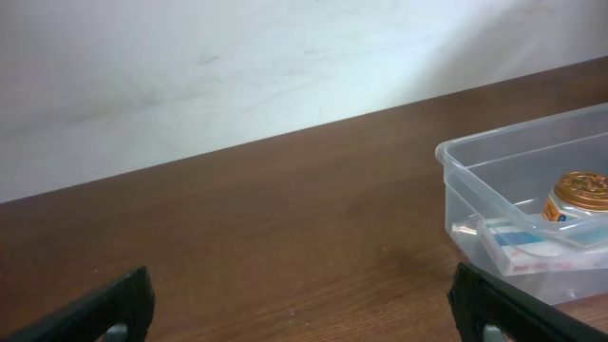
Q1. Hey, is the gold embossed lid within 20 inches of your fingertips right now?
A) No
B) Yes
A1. B

